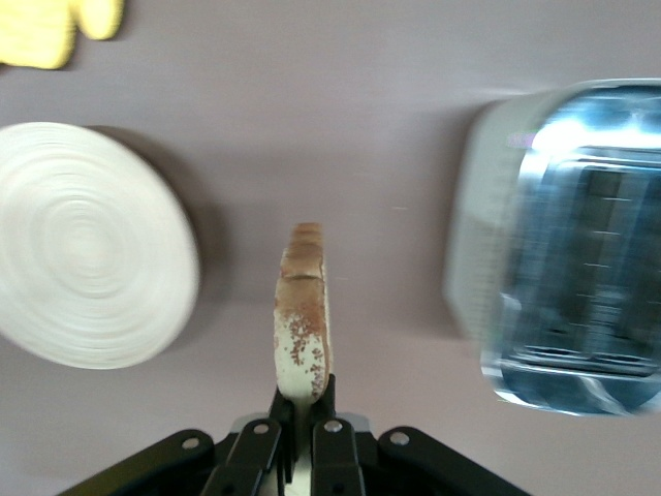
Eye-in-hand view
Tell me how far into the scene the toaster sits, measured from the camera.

~285mm

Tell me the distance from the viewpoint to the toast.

~127mm

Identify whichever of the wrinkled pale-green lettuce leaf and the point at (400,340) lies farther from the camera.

I don't see any wrinkled pale-green lettuce leaf in this image.

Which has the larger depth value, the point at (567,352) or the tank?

I don't see any tank in this image.

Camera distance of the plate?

~483mm

